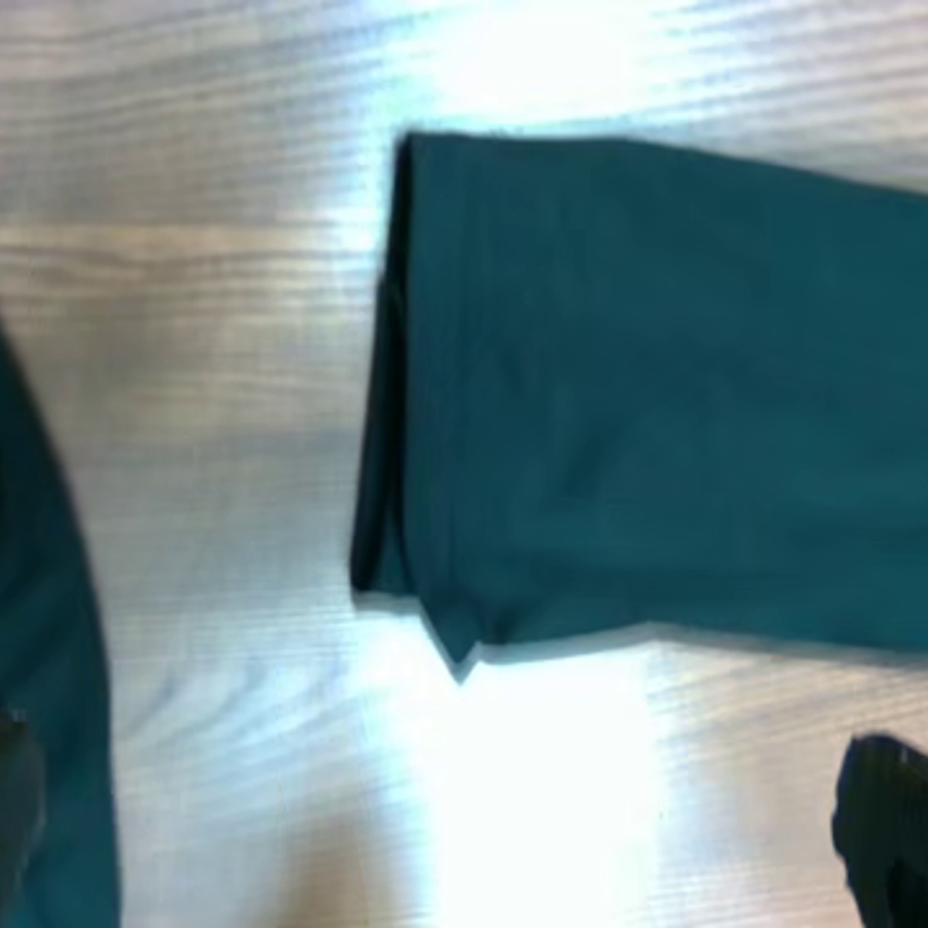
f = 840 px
(1) find the forward offset of the black garment at pixel 787,403 from the fingertips along the approach axis
A: 201 mm B: 409 mm
Solution: A
